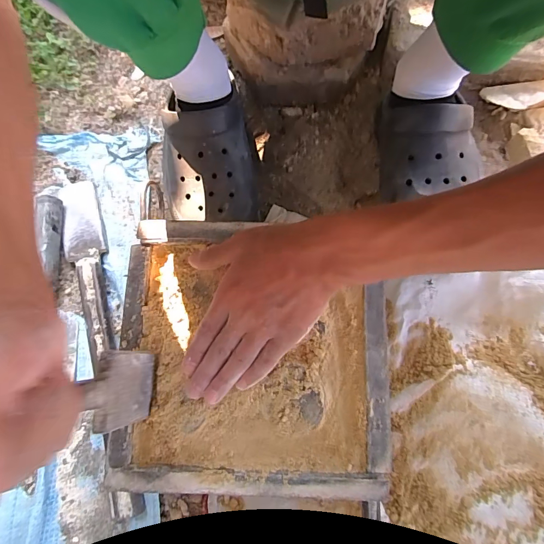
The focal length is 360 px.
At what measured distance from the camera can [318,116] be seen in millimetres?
513

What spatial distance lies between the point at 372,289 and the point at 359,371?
0.246 ft

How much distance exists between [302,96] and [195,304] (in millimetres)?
343

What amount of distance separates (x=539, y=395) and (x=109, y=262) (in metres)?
0.54

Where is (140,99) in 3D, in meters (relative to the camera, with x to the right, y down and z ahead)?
(-0.199, -0.261, 0.548)

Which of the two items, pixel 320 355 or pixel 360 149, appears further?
pixel 360 149

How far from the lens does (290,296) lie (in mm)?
273

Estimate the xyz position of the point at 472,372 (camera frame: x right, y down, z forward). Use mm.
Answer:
(236, 118, 426)

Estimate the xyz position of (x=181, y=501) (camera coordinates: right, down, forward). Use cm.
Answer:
(-10.0, 25.2, 39.8)

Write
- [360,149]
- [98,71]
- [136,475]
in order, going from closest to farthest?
[136,475]
[360,149]
[98,71]

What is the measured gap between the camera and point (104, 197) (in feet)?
1.63

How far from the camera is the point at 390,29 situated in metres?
0.49

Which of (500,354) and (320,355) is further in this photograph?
(500,354)

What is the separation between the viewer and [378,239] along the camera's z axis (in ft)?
0.76

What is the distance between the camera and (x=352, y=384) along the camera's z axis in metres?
0.32

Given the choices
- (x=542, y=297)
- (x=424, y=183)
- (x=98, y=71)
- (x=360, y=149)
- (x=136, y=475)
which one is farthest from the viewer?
(x=98, y=71)

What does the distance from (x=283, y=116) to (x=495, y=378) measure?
43.8 cm

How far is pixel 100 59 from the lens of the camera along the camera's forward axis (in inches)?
22.60

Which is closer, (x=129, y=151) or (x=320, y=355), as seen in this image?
(x=320, y=355)

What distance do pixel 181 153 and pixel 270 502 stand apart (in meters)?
0.41

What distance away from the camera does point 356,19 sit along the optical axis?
42.6 cm

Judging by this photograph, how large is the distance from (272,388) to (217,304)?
91 mm

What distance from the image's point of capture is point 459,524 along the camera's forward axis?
0.39 m
